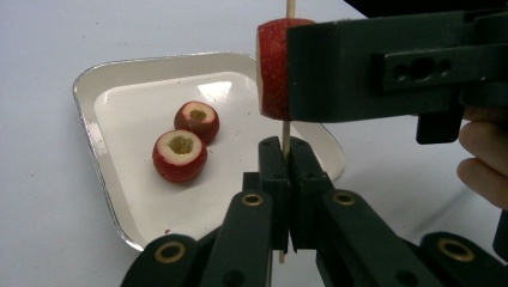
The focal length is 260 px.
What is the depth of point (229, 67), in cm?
24.2
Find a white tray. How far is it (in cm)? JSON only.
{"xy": [131, 92], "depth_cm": 19.5}
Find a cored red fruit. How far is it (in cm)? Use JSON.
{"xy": [180, 152], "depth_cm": 15.1}
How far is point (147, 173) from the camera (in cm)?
15.5
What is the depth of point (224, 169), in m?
0.171
